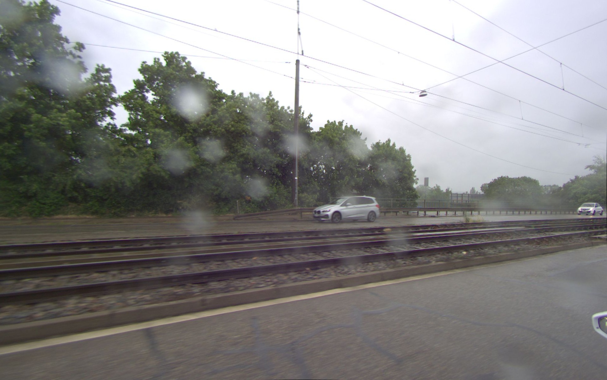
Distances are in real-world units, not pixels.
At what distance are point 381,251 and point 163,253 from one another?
17.6ft

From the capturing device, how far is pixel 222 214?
22038 millimetres

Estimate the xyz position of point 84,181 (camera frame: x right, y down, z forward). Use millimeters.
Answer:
(-12897, -584, 18145)

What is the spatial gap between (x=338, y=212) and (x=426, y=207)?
12473 millimetres

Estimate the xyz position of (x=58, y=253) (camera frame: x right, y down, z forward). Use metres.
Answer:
(-5.94, 1.42, 7.48)

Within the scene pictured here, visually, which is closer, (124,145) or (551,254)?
(551,254)

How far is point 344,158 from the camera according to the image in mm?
29433

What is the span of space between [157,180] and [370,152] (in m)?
21.4

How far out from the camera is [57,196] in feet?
57.6

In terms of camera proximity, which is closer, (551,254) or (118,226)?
(551,254)

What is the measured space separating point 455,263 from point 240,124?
2105 centimetres

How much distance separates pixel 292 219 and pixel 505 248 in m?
13.8

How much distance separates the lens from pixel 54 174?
18.2 m

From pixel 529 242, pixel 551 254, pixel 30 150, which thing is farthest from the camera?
pixel 30 150

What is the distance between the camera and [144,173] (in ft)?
59.3

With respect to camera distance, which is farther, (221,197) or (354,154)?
(354,154)

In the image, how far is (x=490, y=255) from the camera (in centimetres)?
735

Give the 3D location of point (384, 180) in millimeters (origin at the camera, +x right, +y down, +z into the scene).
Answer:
(8266, -1236, 32687)

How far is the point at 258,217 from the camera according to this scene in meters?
19.5

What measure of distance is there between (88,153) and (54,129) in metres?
2.43

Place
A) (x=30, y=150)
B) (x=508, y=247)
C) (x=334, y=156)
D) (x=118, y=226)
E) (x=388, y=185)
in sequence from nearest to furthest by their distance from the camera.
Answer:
(x=508, y=247), (x=118, y=226), (x=30, y=150), (x=334, y=156), (x=388, y=185)

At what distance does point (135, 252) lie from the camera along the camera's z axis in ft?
23.2

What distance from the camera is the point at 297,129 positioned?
27267 mm
